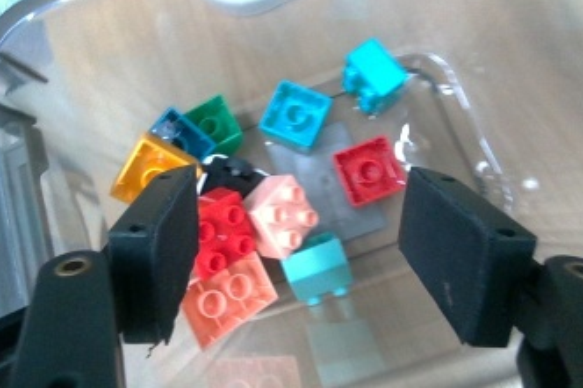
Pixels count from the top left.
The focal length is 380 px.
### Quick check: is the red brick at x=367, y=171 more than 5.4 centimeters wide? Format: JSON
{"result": false}

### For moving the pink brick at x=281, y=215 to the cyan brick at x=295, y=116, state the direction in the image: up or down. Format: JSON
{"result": "up"}

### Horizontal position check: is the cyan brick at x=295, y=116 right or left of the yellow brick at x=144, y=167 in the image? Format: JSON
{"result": "right"}

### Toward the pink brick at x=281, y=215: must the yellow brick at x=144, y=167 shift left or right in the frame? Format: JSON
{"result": "right"}

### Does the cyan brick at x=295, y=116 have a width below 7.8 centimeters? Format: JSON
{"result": true}

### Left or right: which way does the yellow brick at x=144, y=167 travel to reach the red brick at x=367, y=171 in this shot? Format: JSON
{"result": "right"}

